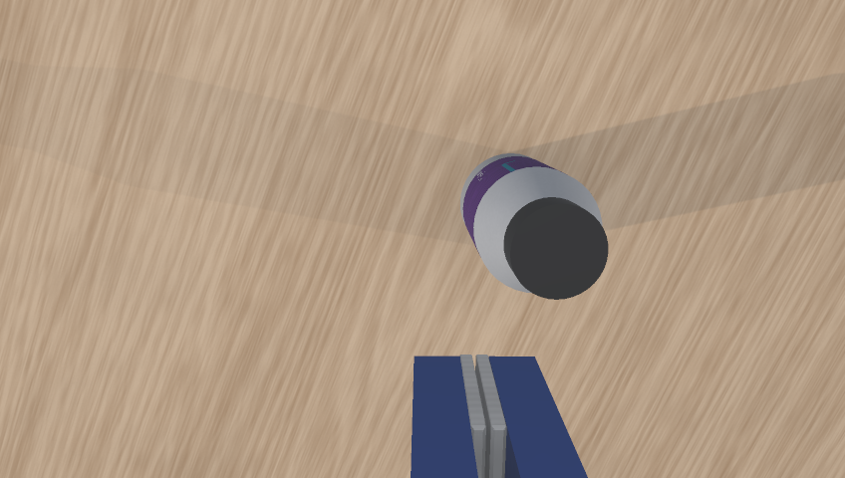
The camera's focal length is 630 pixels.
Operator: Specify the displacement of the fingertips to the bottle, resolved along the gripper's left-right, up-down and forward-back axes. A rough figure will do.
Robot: right 24mm, up 18mm and forward 77mm
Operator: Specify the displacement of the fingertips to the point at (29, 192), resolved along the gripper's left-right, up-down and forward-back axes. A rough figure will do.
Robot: left 180mm, up 15mm and forward 164mm
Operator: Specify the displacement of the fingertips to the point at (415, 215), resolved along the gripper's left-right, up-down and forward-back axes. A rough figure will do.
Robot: left 12mm, up 4mm and forward 169mm
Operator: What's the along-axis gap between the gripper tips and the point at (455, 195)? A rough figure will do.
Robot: 169mm
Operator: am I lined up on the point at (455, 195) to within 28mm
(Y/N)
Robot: Y
